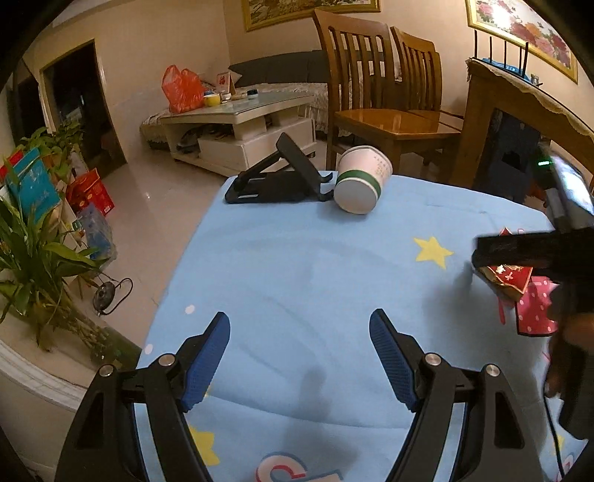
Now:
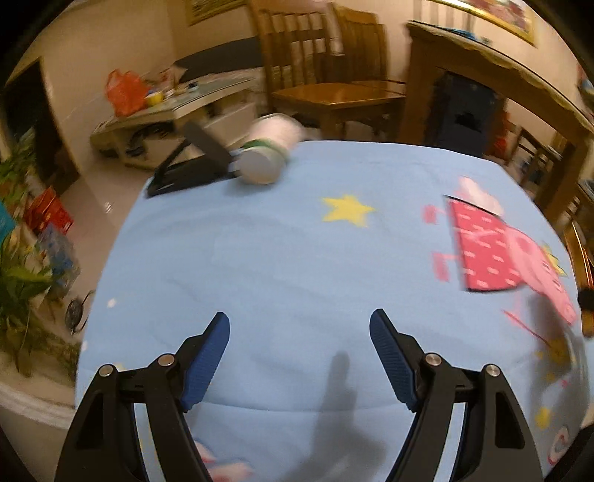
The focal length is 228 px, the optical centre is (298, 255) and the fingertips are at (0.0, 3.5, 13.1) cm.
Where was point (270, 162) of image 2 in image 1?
[368, 195]
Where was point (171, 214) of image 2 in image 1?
[258, 227]
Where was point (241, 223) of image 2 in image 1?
[336, 249]
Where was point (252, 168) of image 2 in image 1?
[349, 197]
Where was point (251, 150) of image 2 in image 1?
[351, 180]
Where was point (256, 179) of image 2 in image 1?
[351, 208]
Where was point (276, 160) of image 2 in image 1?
[372, 193]
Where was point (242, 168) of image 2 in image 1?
[336, 194]
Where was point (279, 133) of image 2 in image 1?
[376, 168]
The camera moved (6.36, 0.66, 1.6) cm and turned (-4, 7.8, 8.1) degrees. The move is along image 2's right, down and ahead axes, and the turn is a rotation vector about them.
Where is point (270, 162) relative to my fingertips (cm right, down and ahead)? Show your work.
Match in image 1: (368, 195)
Lens distortion: too large to triangulate
Depth by eye ≈ 22.9 cm
Right of the camera ≈ -2.9 cm
Down from the camera ≈ -10.1 cm
Offset = (right, down, depth) − fingertips = (-2.9, -10.1, 22.9) − (0.0, 3.5, 13.1) = (-2.9, -13.6, 9.8) cm
Between the fingers? no
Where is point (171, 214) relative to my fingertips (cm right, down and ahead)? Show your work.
Match in image 1: (258, 227)
Lens distortion: too large to triangulate
Depth by eye ≈ 24.1 cm
Right of the camera ≈ -15.3 cm
Down from the camera ≈ -4.9 cm
Offset = (right, down, depth) − fingertips = (-15.3, -4.9, 24.1) − (0.0, 3.5, 13.1) = (-15.3, -8.4, 11.0) cm
Between the fingers? no
